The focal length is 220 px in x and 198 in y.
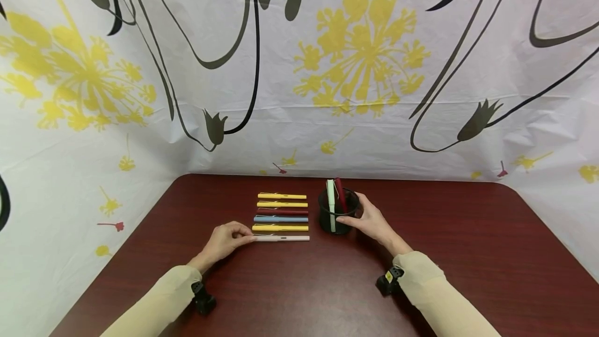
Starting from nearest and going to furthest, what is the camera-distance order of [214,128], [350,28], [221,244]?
[350,28] → [221,244] → [214,128]

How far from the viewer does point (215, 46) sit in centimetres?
40.5

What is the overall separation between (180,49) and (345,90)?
331 mm

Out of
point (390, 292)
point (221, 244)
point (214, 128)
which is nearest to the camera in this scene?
point (390, 292)

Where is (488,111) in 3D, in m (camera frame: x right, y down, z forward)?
(0.405, -0.132, 0.468)

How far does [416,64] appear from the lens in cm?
41.1

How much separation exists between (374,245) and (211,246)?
1.153 feet

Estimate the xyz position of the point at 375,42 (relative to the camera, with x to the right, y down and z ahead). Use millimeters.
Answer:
(144, -247, 394)

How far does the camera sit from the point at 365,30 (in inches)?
14.98

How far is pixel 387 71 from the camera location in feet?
1.401

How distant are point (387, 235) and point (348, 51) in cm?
38.8

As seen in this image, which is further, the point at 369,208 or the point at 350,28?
the point at 369,208

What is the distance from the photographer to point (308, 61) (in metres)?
0.425

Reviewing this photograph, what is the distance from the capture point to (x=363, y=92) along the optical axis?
45.8cm

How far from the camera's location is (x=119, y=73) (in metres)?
0.449

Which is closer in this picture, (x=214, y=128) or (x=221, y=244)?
(x=221, y=244)

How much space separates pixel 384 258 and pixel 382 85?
398 millimetres

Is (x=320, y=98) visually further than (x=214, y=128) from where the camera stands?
No

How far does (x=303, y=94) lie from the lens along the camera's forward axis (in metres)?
0.473

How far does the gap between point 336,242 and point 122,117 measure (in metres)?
0.585

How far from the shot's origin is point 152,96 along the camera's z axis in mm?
517

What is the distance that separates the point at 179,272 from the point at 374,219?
0.377 metres

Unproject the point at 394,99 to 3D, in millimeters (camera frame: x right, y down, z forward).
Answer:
(207, -158, 466)
